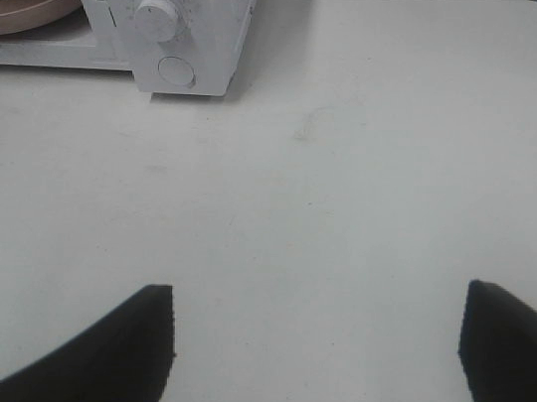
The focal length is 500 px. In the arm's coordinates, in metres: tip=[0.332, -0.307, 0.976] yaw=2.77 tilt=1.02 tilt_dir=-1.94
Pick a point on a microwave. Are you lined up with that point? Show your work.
Microwave: at (190, 31)
Spot straight below the gripper: below the picture
Error right in the picture ≈ -0.111 m
Error up in the picture ≈ 0.349 m
Picture right, in the arm's axes = (cos(yaw), sin(yaw)) = (cos(2.77), sin(2.77)) = (-0.932, 0.363)
Picture up, in the arm's axes = (-sin(yaw), cos(yaw)) = (-0.363, -0.932)
Move = error right × picture right + error up × picture up = -0.111 × (-0.932, 0.363) + 0.349 × (-0.363, -0.932) = (-0.023, -0.366) m
Target = tip + move = (0.332, -0.307) + (-0.023, -0.366) = (0.309, -0.673) m
Distance to move = √((-0.023)² + (-0.366)²) = 0.367 m
Lined up (within 0.02 m)? 0.367 ≥ 0.02, so no
